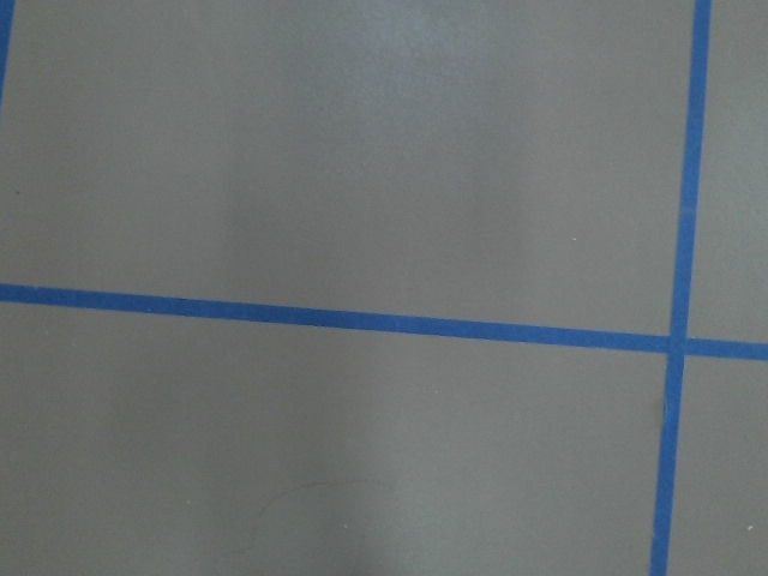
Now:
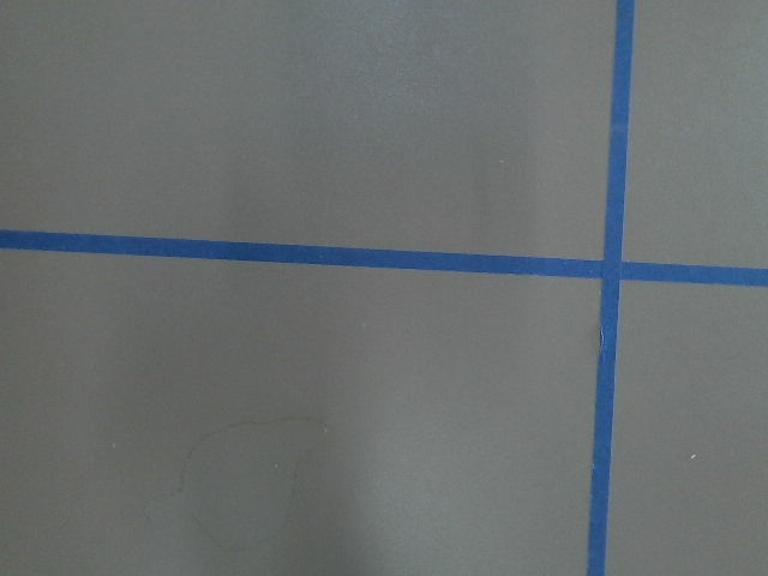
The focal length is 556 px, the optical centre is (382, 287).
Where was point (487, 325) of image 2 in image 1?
[557, 394]
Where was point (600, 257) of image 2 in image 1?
[667, 332]
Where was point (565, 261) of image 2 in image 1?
[633, 335]
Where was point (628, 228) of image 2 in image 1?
[694, 306]
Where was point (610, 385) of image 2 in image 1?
[672, 456]
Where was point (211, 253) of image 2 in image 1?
[297, 315]
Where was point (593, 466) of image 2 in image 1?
[654, 534]
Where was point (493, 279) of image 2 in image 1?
[564, 349]
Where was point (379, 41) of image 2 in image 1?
[464, 120]
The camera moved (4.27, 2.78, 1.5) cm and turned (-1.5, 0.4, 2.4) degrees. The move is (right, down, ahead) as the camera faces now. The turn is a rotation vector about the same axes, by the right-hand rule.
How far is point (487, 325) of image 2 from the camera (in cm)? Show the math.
In image 1: (557, 394)
Lens distortion: small
Corrected for the turn = (557, 394) rotated by (1.5, -0.4, -2.4) degrees = (556, 371)
Parallax in x = 556 − 487 = 69 px
Pixels from centre = 556 − 382 = 174 px
Depth = (focal length × move right − pixels from centre × move ahead) ÷ parallax = (556 × 4.27 − 174 × 1.5) ÷ 69 = (2374.12 − 261) ÷ 69 = 2113.12 ÷ 69 = 30.6 cm
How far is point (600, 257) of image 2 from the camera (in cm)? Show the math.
In image 1: (667, 332)
Lens distortion: small
Corrected for the turn = (667, 332) rotated by (1.5, -0.4, -2.4) degrees = (663, 305)
Parallax in x = 663 − 600 = 63 px
Pixels from centre = 663 − 382 = 281 px
Depth = (focal length × move right − pixels from centre × move ahead) ÷ parallax = (556 × 4.27 − 281 × 1.5) ÷ 63 = (2374.12 − 421.5) ÷ 63 = 1952.62 ÷ 63 = 31.0 cm
